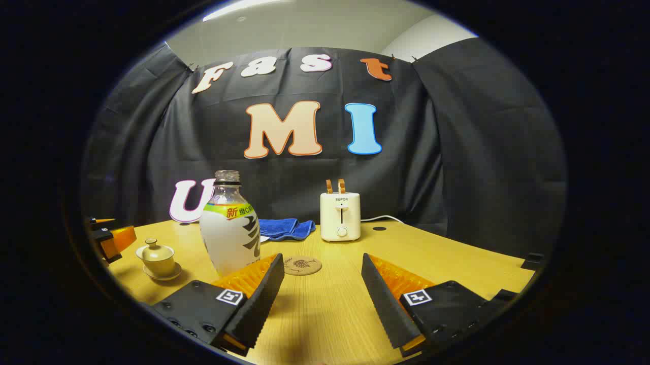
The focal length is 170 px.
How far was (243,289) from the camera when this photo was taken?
8.0 centimetres

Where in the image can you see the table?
(447, 258)
